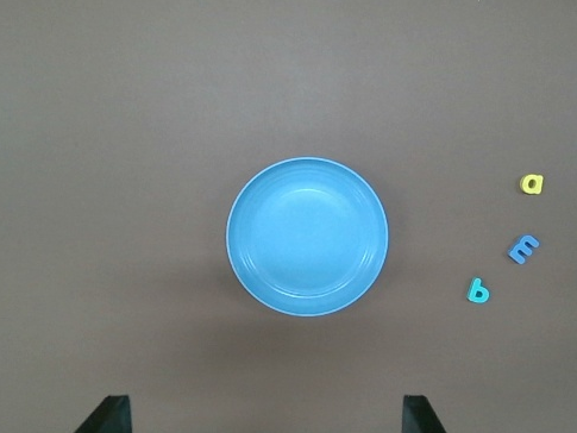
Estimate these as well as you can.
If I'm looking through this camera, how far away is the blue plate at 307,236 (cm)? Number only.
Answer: 58.1
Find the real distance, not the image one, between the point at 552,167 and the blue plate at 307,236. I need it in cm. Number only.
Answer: 32.2
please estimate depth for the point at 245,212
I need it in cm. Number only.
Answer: 57.1
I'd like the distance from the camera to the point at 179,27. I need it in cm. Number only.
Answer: 55.8
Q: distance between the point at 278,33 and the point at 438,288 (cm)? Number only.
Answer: 37.6
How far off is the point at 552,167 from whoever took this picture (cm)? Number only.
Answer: 57.5
